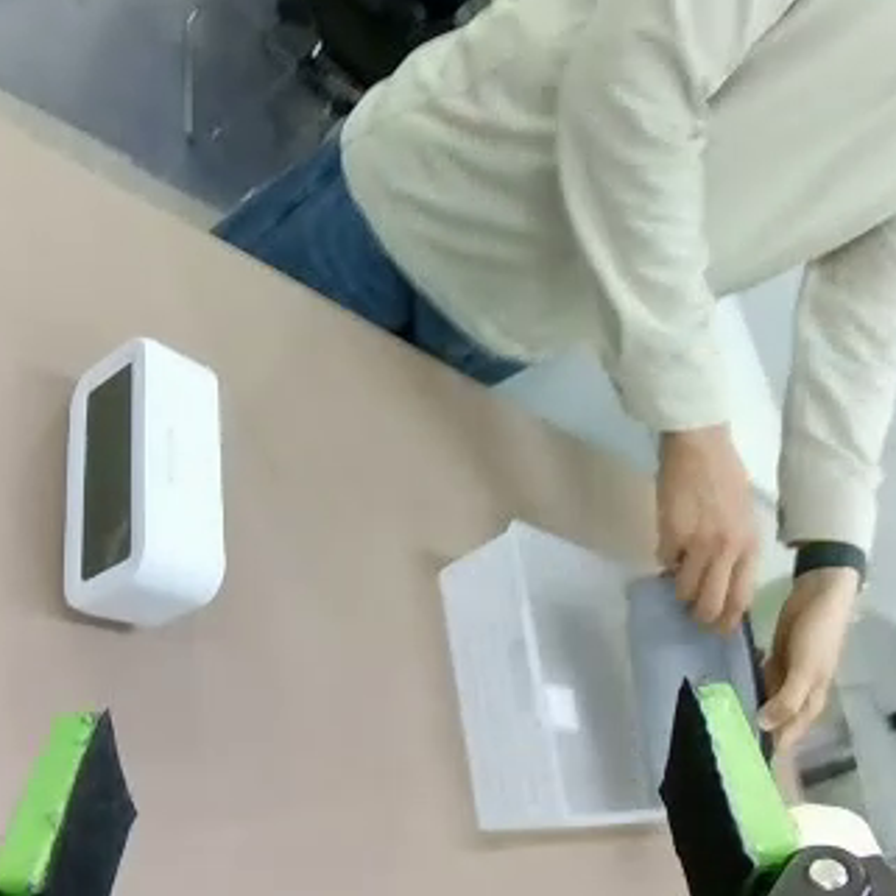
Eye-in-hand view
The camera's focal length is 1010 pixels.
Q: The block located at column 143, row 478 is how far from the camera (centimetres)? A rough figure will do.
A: 46 centimetres
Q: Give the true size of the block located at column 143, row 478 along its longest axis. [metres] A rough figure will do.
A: 0.14 metres
